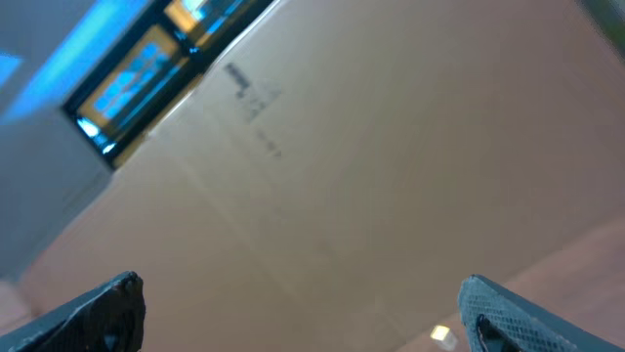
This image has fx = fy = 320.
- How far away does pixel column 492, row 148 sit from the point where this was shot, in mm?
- 625 millimeters from the camera.
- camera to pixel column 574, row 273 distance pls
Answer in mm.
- Depth: 569 millimeters.
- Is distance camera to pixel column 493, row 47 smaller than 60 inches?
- Yes.
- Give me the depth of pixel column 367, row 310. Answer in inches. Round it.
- 29 inches from the camera.
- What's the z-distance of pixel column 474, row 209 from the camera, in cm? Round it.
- About 65 centimeters from the camera.
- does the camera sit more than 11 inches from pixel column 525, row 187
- Yes.
